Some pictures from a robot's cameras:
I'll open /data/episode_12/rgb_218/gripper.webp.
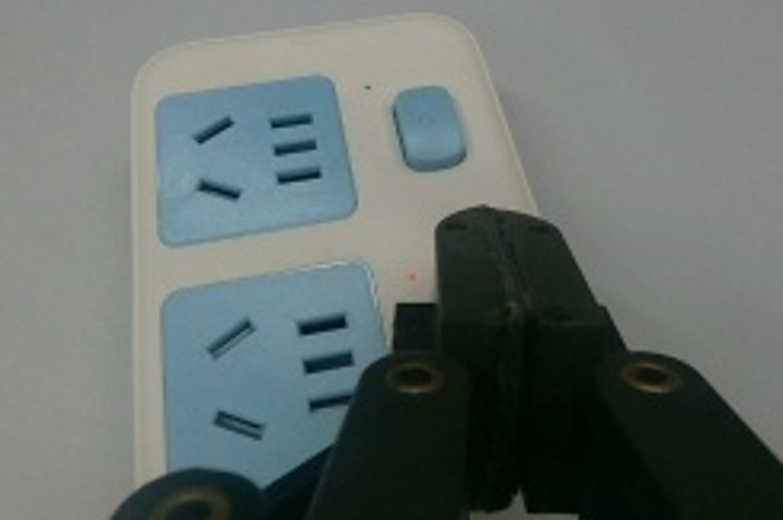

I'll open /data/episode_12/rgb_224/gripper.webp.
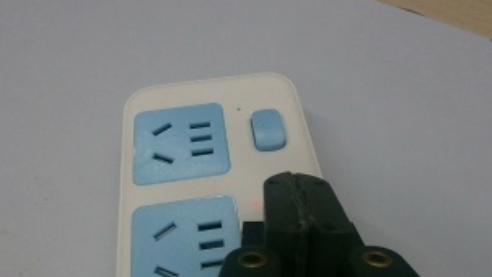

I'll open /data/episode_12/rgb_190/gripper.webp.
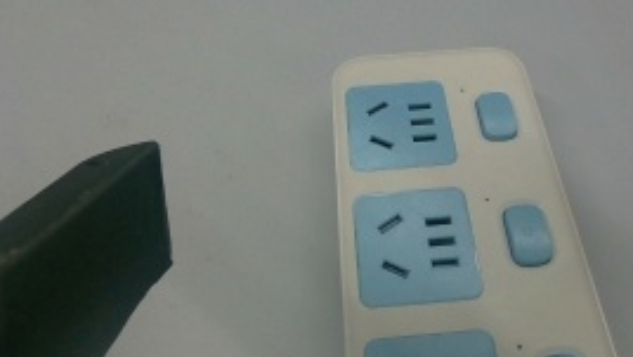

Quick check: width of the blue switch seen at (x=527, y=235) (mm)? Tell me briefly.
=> The real-world width of the blue switch seen at (x=527, y=235) is close to 12 millimetres.
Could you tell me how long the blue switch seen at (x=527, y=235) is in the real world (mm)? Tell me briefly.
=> Judging from the image, the blue switch seen at (x=527, y=235) is about 18 millimetres long.
